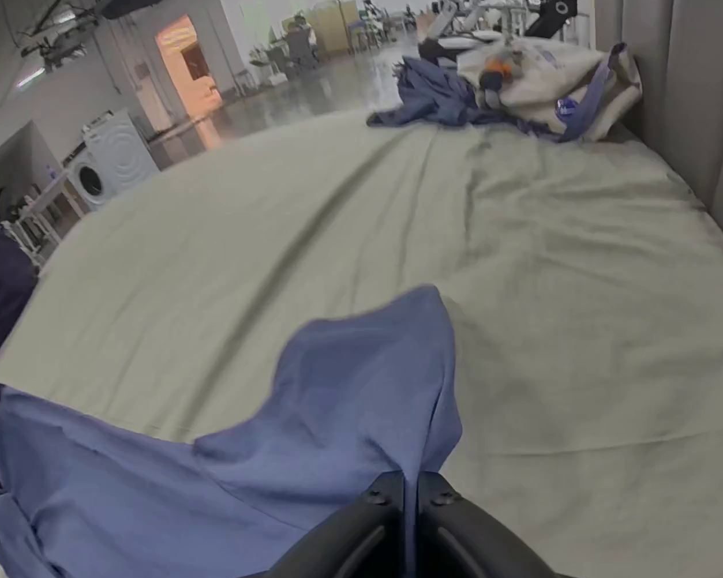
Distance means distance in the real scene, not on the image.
Q1. If I drew a straight line from the spot at pixel (540, 381) to the spot at pixel (502, 382), how long would it be?
A1. 2.6 cm.

Q2. If I drew a straight line from the spot at pixel (148, 229) to the spot at pixel (422, 96), how long would it be?
A2. 61.1 cm.

Q3. If I drew a straight line from the spot at pixel (160, 520) to the spot at pixel (697, 376), how long would it be?
A3. 41.0 cm.

Q4. The spot at pixel (502, 382) — depth?
A4. 19.2 cm.

Q5. is the spot at pixel (540, 381) behind the spot at pixel (148, 229) depth-wise
Answer yes or no.
A5. No.

Q6. Need depth of the spot at pixel (160, 520) from the camera.
A6. 17.5 cm.

Q7. At what distance from the camera does the spot at pixel (579, 218) appear?
A7. 27.8 cm.

Q8. Would you say the spot at pixel (697, 376) or the spot at pixel (422, 96) is farther from the camera?
A8. The spot at pixel (422, 96).

